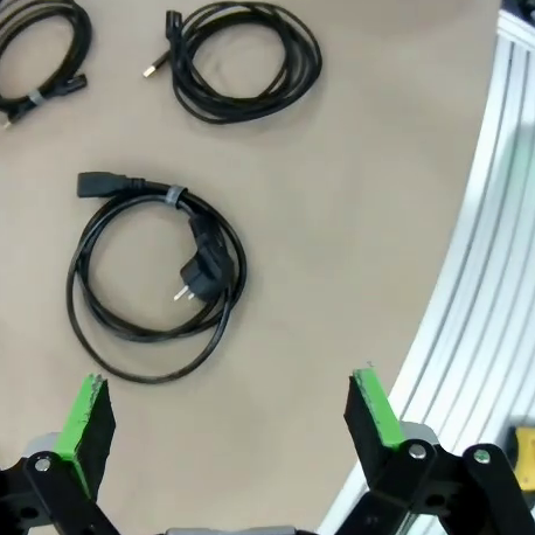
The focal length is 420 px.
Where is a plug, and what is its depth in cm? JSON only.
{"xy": [206, 276], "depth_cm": 32.4}
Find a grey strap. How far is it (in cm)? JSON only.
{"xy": [175, 192], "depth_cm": 35.1}
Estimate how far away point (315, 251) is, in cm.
35.3
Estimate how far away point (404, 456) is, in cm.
9.3
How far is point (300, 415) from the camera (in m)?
0.343
